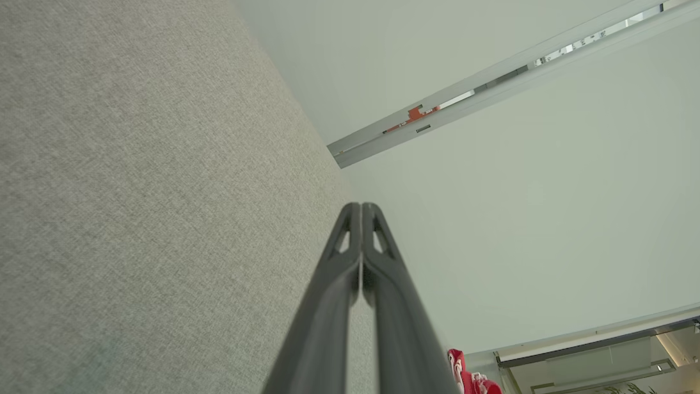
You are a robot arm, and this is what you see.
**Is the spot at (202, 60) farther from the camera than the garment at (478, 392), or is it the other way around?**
The garment at (478, 392) is the more distant one.

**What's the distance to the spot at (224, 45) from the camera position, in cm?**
Estimated at 30.6 cm.

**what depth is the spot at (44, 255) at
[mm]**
Depth: 130 mm.

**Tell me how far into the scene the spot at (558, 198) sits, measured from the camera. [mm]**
It's roughly 797 mm from the lens.

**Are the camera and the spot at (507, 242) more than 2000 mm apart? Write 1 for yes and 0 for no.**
0

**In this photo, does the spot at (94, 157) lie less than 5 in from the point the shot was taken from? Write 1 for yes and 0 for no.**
0

